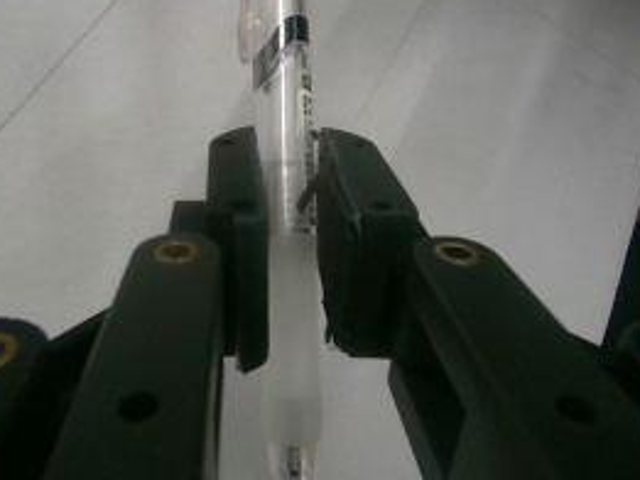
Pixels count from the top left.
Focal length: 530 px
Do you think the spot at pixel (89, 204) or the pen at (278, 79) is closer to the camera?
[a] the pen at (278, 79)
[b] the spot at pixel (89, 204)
a
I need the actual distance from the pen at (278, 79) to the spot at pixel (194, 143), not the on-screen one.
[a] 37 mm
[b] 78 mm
b
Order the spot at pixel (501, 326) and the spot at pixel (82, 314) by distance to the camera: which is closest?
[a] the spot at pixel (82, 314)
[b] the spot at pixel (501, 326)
b
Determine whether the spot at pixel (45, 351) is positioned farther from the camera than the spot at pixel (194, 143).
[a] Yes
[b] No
b
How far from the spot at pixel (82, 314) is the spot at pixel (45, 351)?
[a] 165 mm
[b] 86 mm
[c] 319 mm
b
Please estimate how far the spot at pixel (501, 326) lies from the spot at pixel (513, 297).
7 mm
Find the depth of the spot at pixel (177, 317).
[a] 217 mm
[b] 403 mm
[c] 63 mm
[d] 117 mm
c
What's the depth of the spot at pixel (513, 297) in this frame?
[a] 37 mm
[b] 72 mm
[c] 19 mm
b
